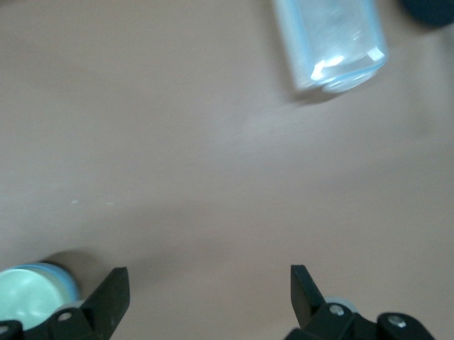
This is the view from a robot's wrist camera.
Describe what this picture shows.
Two black gripper fingers reach in over a smooth beige-grey surface, with a clear, bluish plastic object at the top, part of a dark round object in the top right corner, and a round pale green and blue object at the lower left.
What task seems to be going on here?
The gripper seems to be open above a surface with a few objects on it, but the exact task isn't clear.
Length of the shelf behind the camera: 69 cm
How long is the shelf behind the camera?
The shelf behind the camera is 69 cm long.
teleop check: sideways distance from claw to the point near (25,297) (centimetres)? Count right as positive.
-29
Move the end effector until it points at the container near (330,42) — how far in each direction, sideways and vertical (centimetres)? Count right and up as positive.
(+18, +23)
